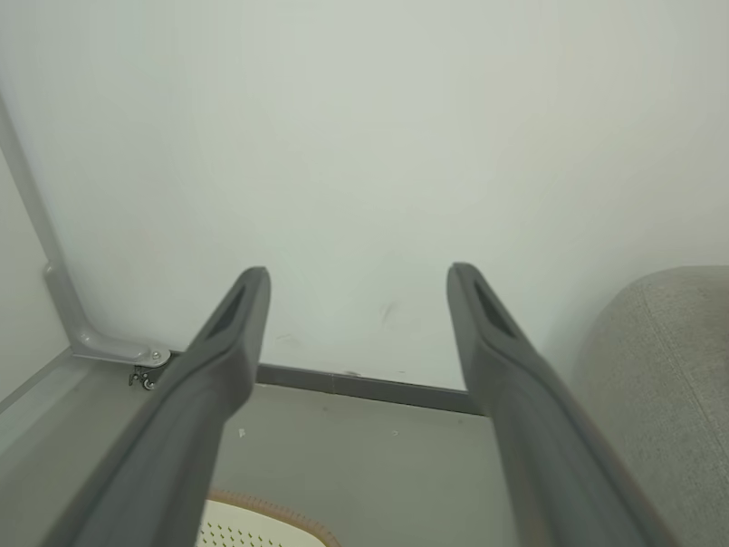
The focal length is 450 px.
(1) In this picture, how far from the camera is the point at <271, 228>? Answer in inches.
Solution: Approximately 25.9 inches
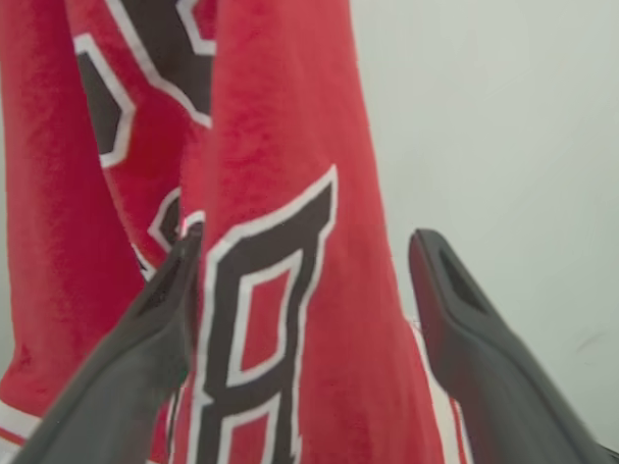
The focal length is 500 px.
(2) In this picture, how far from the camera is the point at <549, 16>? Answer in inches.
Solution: Approximately 18.3 inches
